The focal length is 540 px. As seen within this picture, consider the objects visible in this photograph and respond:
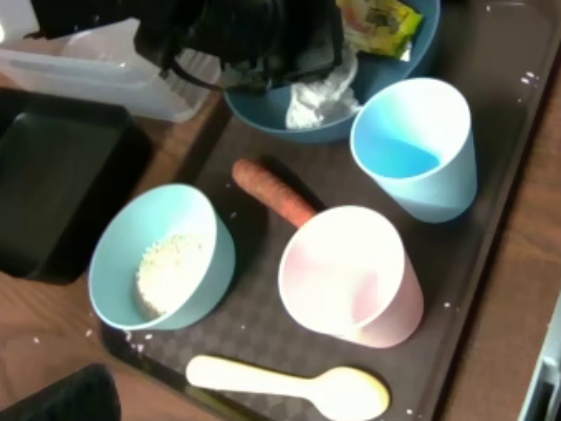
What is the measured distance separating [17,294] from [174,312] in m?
0.241

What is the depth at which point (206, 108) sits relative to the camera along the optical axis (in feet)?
1.840

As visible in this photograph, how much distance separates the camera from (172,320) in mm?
419

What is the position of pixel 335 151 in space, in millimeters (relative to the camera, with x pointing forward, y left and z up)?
(453, -48, 50)

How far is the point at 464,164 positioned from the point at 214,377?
0.773 ft

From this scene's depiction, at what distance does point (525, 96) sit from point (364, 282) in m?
0.190

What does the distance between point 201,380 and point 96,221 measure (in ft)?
0.671

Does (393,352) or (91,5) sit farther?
(393,352)

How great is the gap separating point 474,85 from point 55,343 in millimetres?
426

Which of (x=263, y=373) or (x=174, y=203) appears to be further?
(x=174, y=203)

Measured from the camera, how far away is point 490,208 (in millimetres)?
360

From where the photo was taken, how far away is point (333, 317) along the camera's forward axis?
332mm

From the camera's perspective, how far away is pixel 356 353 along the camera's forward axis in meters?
0.364

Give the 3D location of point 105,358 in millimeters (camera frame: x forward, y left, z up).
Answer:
(476, 142, -123)

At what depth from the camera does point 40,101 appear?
67.3cm

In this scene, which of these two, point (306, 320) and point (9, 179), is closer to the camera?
point (306, 320)

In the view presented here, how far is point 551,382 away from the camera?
228 millimetres

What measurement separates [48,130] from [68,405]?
2.121 ft

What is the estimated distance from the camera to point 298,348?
38.8cm

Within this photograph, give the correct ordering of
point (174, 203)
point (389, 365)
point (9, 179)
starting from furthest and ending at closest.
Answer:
point (9, 179) → point (174, 203) → point (389, 365)

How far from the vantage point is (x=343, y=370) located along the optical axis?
0.357 m

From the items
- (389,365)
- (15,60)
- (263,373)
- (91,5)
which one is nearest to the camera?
(91,5)

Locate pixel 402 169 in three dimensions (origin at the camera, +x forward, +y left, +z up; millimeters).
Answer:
(370, -87, 29)
